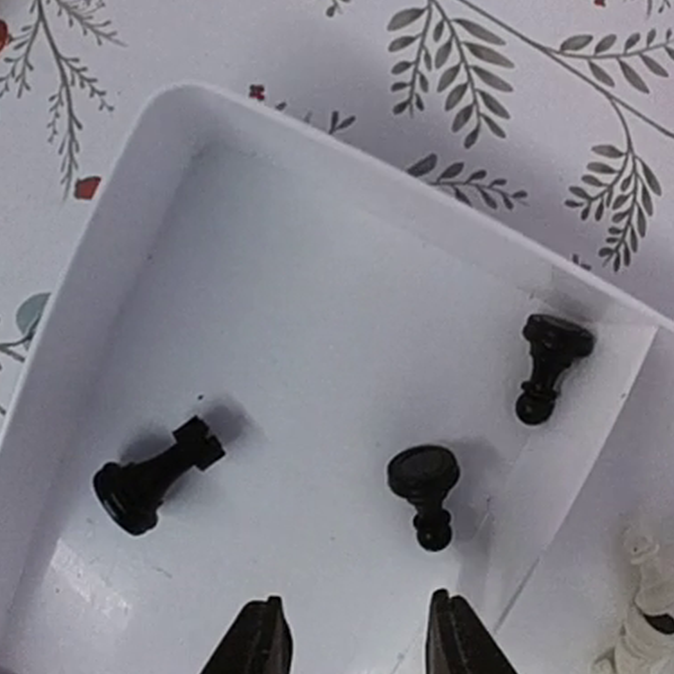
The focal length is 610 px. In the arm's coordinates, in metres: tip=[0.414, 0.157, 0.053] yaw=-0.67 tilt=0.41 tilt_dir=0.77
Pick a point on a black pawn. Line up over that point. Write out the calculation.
Black pawn: pixel (425, 471)
Spot straight below the gripper: (342, 530)
Offset right in the picture ≈ 0.018 m
Offset up in the picture ≈ 0.016 m
Picture right, in the arm's axes = (cos(yaw), sin(yaw)) = (cos(-0.67), sin(-0.67)) = (0.784, -0.621)
Picture up, in the arm's axes = (-sin(yaw), cos(yaw)) = (0.621, 0.784)
Move = offset right × picture right + offset up × picture up = 0.018 × (0.784, -0.621) + 0.016 × (0.621, 0.784) = (0.024, 0.001) m
Goal = tip + move = (0.414, 0.157) + (0.024, 0.001) = (0.438, 0.158) m
Distance to move = √(0.024² + 0.001²) = 0.024 m
Lined up before moving (within 0.02 m)? 0.024 ≥ 0.02, so no
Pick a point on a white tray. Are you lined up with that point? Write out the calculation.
White tray: pixel (268, 283)
Spot straight below the gripper: (342, 530)
Offset right in the picture ≈ -0.015 m
Offset up in the picture ≈ 0.057 m
Picture right, in the arm's axes = (cos(yaw), sin(yaw)) = (cos(-0.67), sin(-0.67)) = (0.784, -0.621)
Picture up, in the arm's axes = (-sin(yaw), cos(yaw)) = (0.621, 0.784)
Move = offset right × picture right + offset up × picture up = -0.015 × (0.784, -0.621) + 0.057 × (0.621, 0.784) = (0.024, 0.054) m
Goal = tip + move = (0.414, 0.157) + (0.024, 0.054) = (0.438, 0.211) m
Distance to move = √(0.024² + 0.054²) = 0.059 m
Lined up (within 0.02 m)? 0.059 ≥ 0.02, so no
